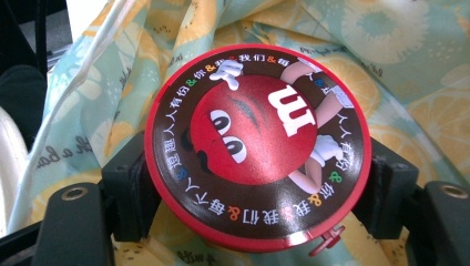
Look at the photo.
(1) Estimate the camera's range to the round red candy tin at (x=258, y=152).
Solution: The camera is 7.0 cm from the round red candy tin at (x=258, y=152).
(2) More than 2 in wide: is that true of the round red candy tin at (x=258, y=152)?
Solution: yes
